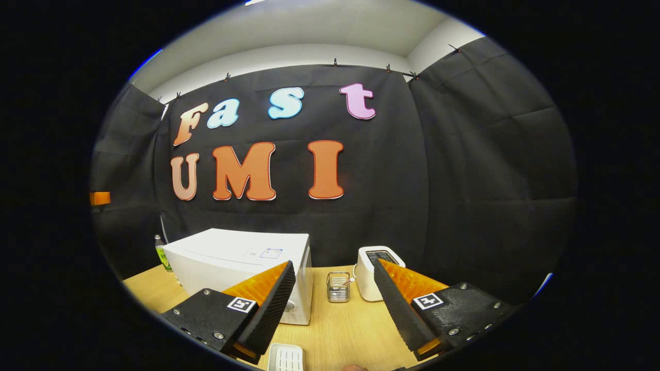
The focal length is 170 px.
- From the camera's viewpoint, is the surface at (294, 306) closer in than the white microwave oven near (242, 257)?
= yes
- Taking depth into account, what's the distance between the white microwave oven near (242, 257) and the surface at (192, 228) (inches)?
= 26
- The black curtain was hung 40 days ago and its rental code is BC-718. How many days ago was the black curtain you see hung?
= The black curtain was hung 40 days ago.
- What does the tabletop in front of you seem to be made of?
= The tabletop seems to be made of light-coloured wood.
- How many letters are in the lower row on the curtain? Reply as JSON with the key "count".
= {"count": 3}
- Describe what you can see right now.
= Through a round fisheye view, I see my two gripper jaws over a table with a big white box-shaped object and some smaller items, and colourful letters spelling "Fast UMI" on a black curtain behind it.
